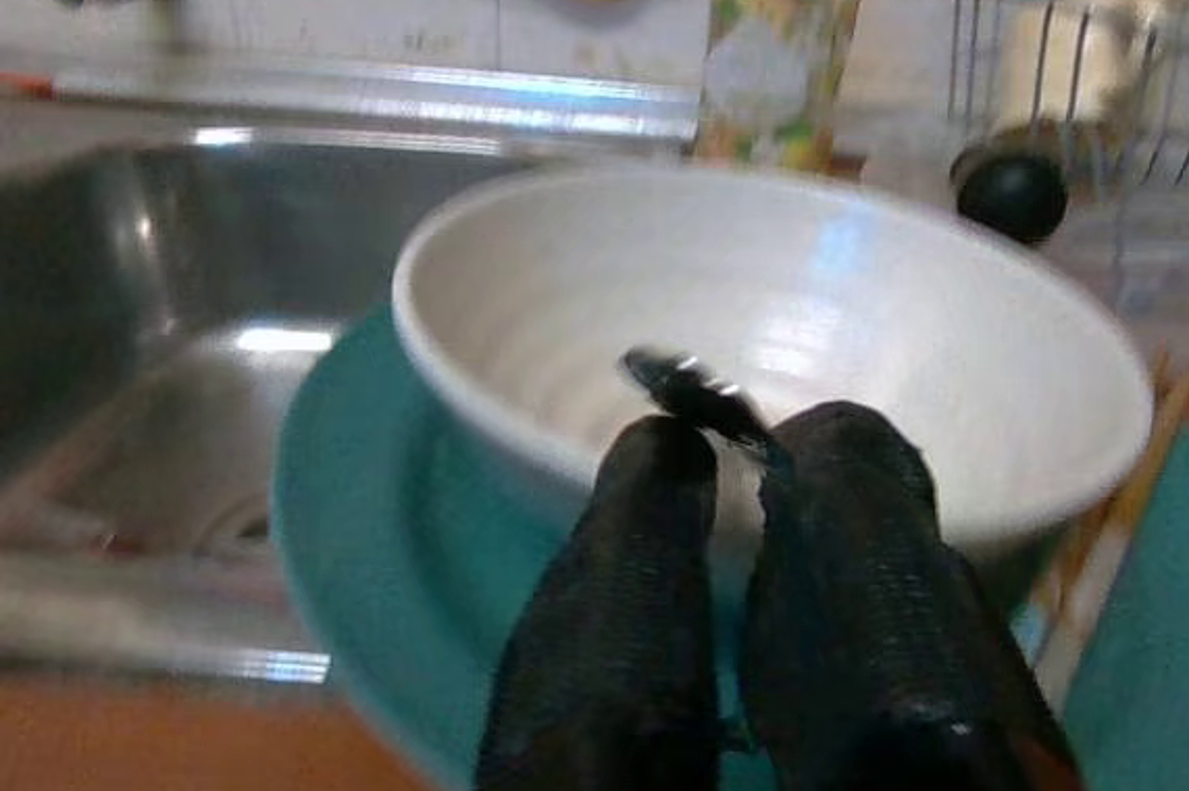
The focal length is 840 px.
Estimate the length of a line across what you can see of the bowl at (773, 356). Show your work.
True size ≈ 15.1 cm
Edge pixels: (396, 324), (1147, 388)
Apparent size = √((1147 - 396)² + (388 - 324)²) = 754 px
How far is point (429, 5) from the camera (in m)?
0.572
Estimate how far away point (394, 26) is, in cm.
57.9
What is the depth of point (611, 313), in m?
0.241
